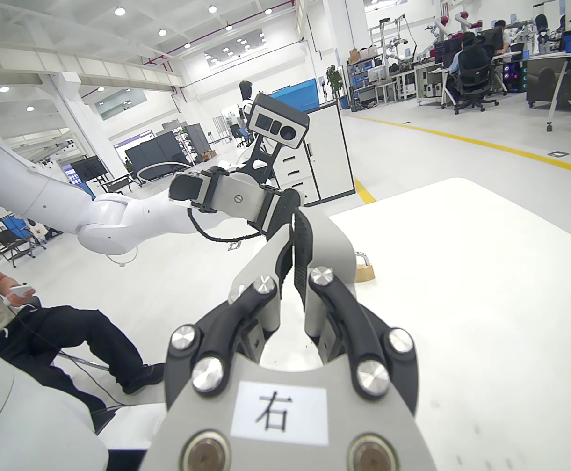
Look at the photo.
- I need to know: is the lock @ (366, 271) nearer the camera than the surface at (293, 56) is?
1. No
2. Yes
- 2
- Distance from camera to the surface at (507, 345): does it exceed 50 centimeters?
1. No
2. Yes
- 1
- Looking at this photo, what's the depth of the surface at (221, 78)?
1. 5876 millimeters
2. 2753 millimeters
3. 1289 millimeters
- 1
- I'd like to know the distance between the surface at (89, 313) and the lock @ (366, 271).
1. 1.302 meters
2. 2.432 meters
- 1
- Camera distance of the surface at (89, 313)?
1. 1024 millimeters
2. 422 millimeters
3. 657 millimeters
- 1
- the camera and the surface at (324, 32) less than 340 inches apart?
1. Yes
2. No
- 1
